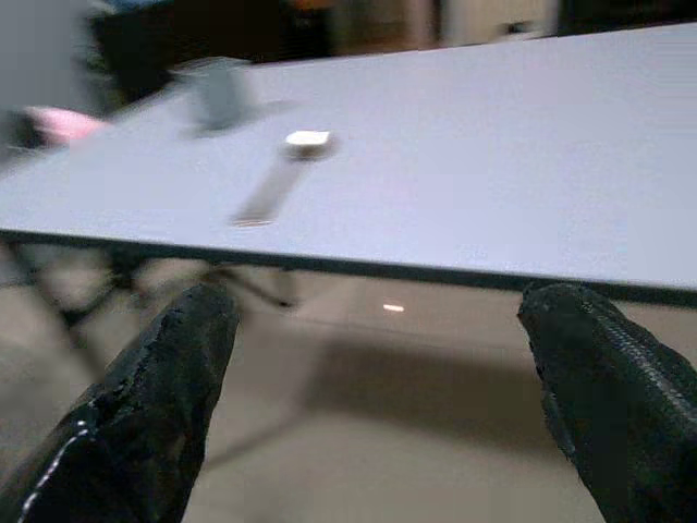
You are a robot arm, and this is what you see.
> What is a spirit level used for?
A spirit level is used to check whether a surface is perfectly horizontal or vertical.
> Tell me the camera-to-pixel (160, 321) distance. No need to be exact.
8 cm
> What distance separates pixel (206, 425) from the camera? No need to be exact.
7 cm
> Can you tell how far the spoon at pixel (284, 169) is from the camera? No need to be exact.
45 cm
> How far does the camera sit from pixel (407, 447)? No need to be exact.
84 cm
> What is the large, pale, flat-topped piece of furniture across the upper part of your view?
A table
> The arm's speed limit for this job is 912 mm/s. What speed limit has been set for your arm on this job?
My arm's speed limit for this job is 912 mm/s.
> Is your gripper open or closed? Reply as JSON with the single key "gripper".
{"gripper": "open"}
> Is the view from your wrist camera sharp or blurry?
The image is blurry, especially around the things on the tabletop.
